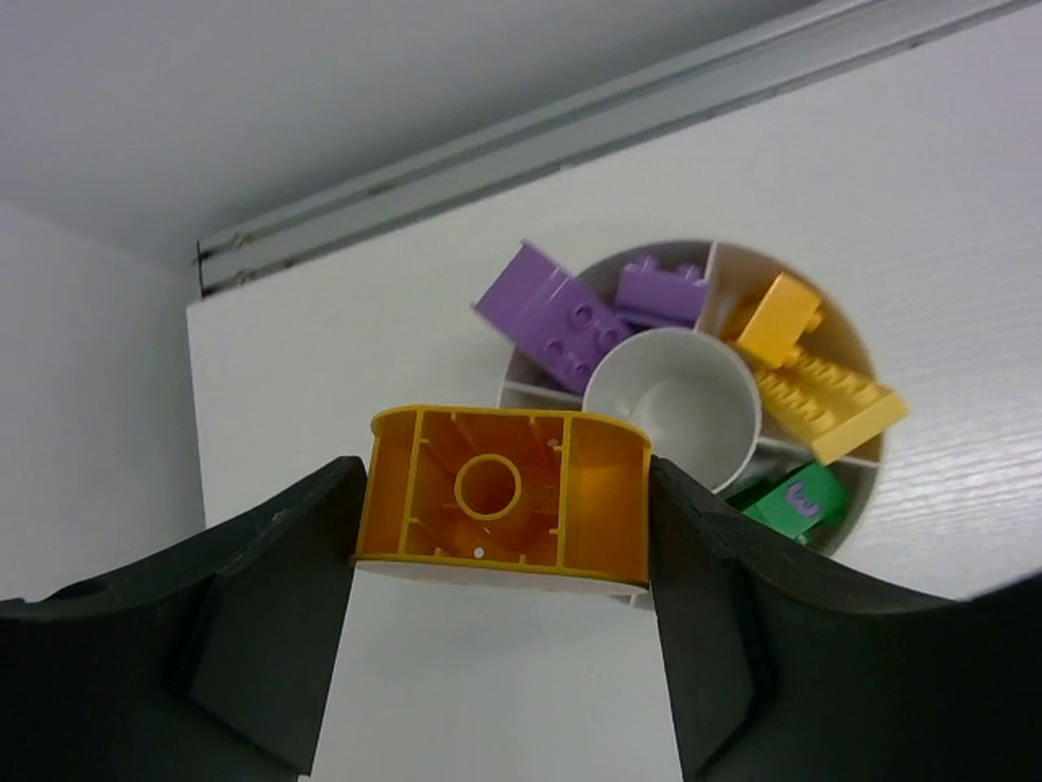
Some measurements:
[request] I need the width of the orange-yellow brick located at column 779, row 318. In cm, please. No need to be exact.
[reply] 2 centimeters.
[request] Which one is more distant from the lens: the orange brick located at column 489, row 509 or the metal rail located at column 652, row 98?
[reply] The metal rail.
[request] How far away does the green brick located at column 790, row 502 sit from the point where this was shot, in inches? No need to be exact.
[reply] 9 inches.
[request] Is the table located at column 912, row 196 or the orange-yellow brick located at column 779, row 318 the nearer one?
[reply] The orange-yellow brick.
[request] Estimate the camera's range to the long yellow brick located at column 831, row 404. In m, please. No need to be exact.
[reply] 0.21 meters.
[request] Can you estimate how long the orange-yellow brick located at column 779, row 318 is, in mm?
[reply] 33 millimeters.
